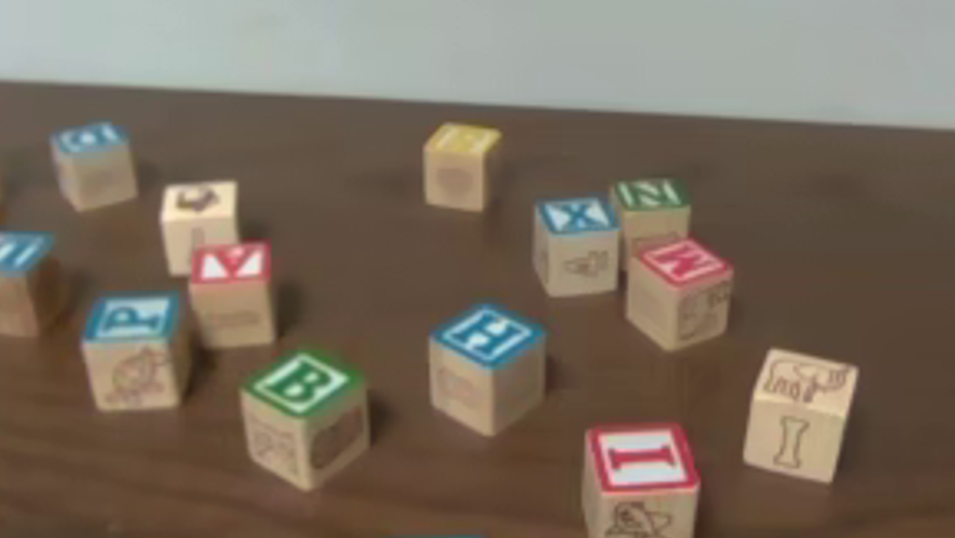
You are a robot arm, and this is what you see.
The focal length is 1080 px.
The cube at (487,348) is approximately 4 cm in width.
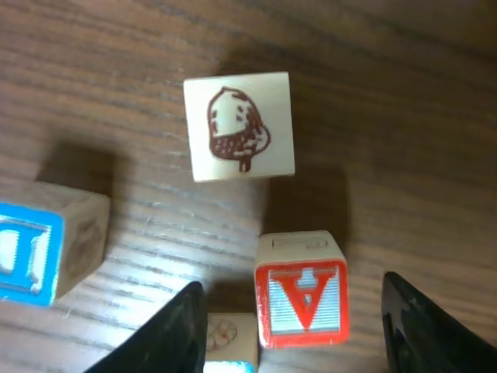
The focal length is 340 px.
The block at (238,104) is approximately 3 cm in width.
